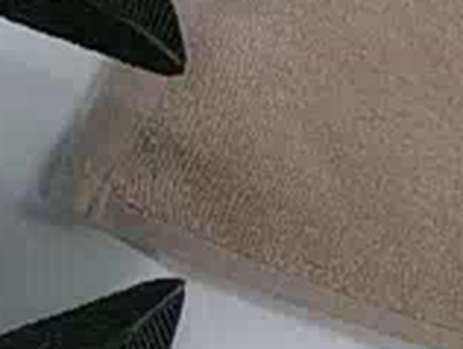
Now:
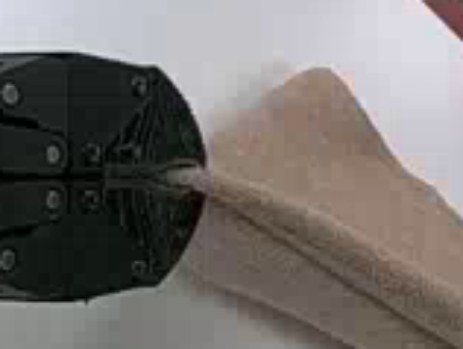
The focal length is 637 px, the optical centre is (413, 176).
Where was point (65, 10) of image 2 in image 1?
out of view
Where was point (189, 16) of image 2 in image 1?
out of view
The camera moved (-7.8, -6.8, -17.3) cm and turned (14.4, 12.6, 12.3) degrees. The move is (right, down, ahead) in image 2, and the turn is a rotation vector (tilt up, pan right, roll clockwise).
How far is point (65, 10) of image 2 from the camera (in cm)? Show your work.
In image 1: out of view, so can't triangulate
Depth ≈ 34.7 cm
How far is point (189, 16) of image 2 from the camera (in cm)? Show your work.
In image 1: out of view, so can't triangulate
Depth ≈ 41.9 cm
